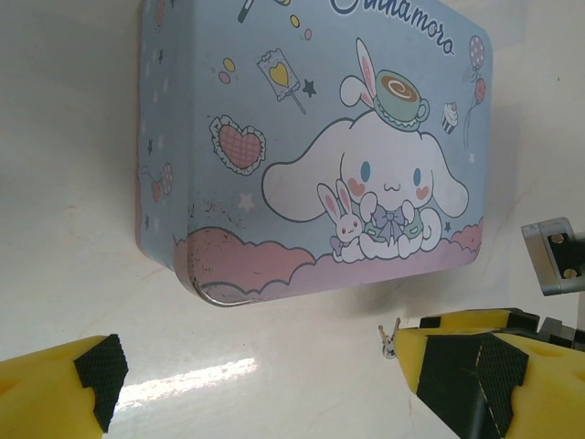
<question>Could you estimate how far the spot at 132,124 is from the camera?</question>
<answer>16.1 cm</answer>
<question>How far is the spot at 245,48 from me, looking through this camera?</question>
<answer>10.9 cm</answer>
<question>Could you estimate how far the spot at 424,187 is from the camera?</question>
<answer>16.9 cm</answer>
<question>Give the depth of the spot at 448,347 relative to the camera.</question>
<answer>19.8 cm</answer>
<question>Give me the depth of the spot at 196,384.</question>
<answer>18.7 cm</answer>
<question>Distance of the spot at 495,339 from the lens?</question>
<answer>8.6 cm</answer>
